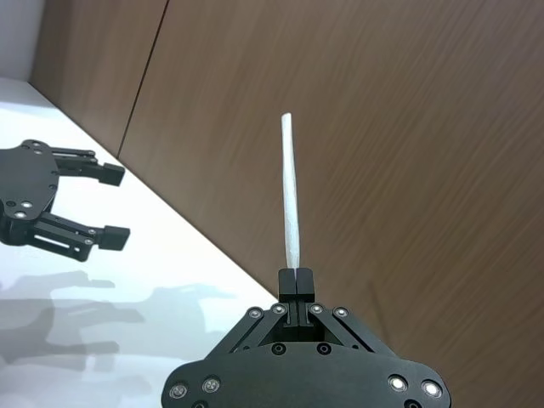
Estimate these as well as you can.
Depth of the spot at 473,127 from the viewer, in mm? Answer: 339 mm
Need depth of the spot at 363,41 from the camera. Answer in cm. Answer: 38.1 cm
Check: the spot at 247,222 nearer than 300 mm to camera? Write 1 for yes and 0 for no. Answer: 0
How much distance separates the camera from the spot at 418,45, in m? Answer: 0.354 m
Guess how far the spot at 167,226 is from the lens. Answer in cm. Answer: 50.6 cm
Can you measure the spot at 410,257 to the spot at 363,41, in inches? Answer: 10.0 in
